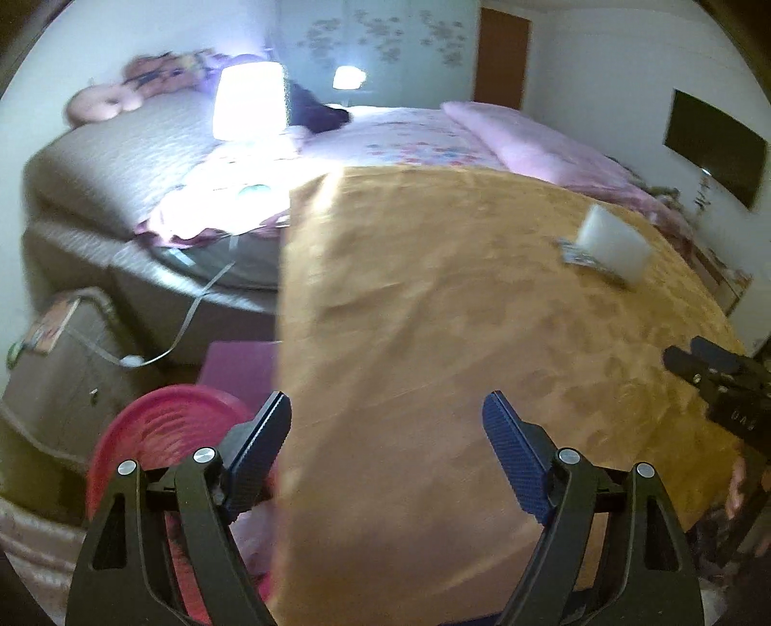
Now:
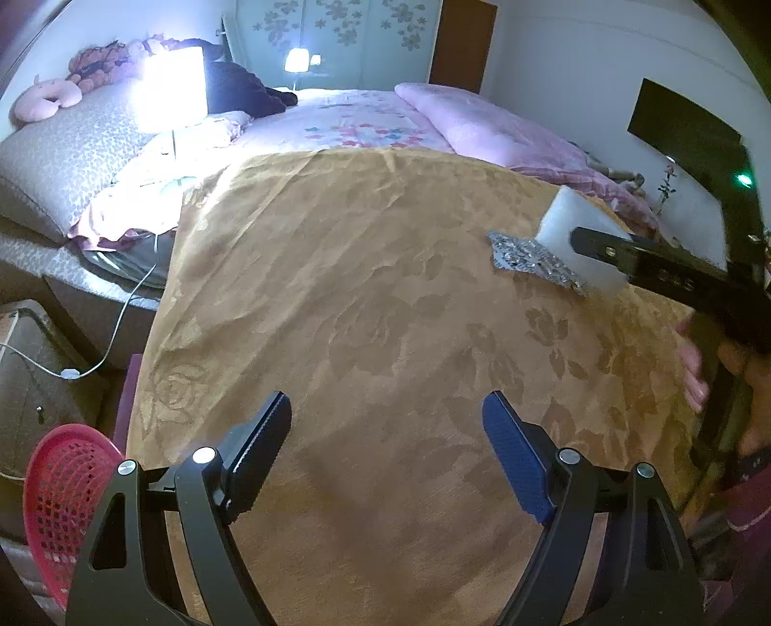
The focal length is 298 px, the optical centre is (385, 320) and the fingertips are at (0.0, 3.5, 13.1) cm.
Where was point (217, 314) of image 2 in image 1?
[367, 285]
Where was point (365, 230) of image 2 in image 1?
[467, 232]
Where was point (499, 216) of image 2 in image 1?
[561, 226]
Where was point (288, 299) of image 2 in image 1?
[426, 278]
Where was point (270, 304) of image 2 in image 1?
[412, 281]
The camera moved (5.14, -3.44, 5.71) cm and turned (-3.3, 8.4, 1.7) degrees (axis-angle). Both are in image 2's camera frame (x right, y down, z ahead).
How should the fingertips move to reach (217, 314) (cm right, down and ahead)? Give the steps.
In image 1: (367, 285)
Lens distortion: too large to triangulate
Estimated depth ≈ 14.9 cm
Right of the camera ≈ -9.4 cm
Down from the camera ≈ -0.3 cm
Offset = (right, down, depth) - fingertips = (-9.4, -0.3, 14.9) - (0.0, 3.5, 13.1) = (-9.4, -3.8, 1.8) cm
Would closing now pinch that exact spot? no
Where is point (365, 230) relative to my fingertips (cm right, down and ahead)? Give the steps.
In image 1: (467, 232)
Lens distortion: too large to triangulate
Estimated depth ≈ 21.5 cm
Right of the camera ≈ -1.5 cm
Down from the camera ≈ -6.7 cm
Offset = (right, down, depth) - fingertips = (-1.5, -6.7, 21.5) - (0.0, 3.5, 13.1) = (-1.5, -10.2, 8.4) cm
Would closing now pinch that exact spot? no
